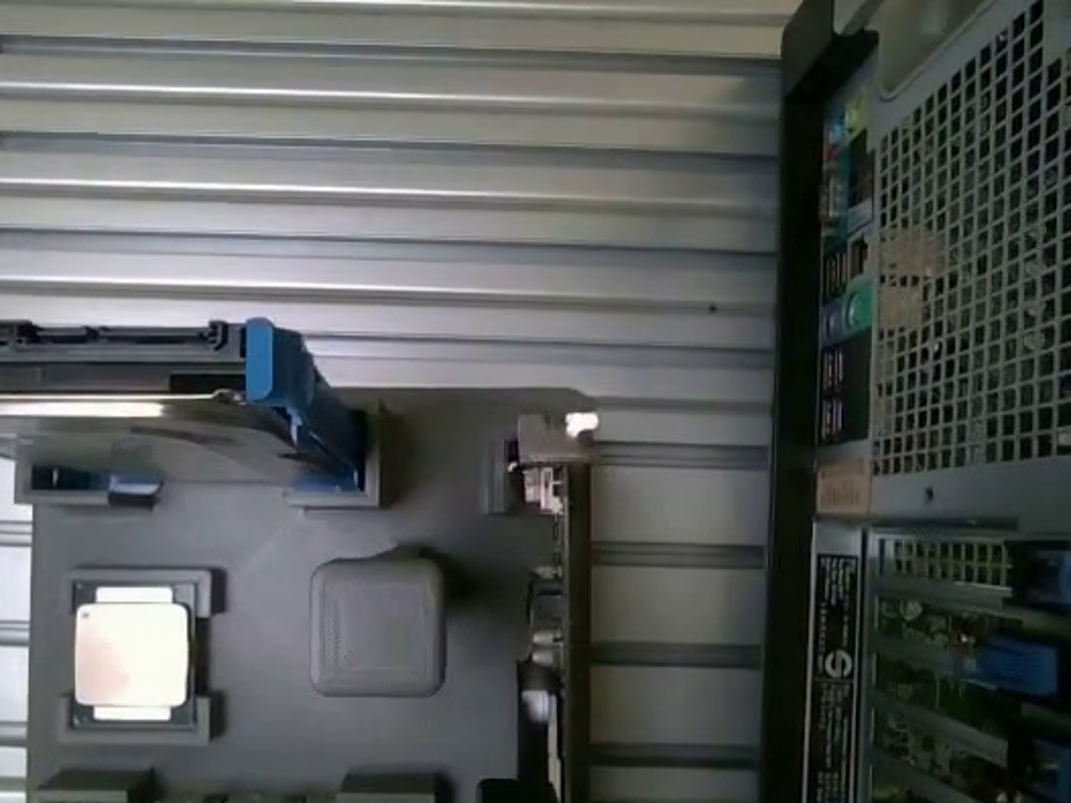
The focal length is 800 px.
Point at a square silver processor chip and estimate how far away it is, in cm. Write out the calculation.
Location: (133, 645)
Edges: (132, 604), (132, 720)
Size in pixels = 720 − 604 = 116 px
Physical size ≈ 4.3 cm
Distance = focal length × physical size / size in pixels = 800 × 4.3 / 116 = 29.7 cm
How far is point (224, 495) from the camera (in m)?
0.31
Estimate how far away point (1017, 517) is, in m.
0.19
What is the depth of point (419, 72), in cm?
32.5
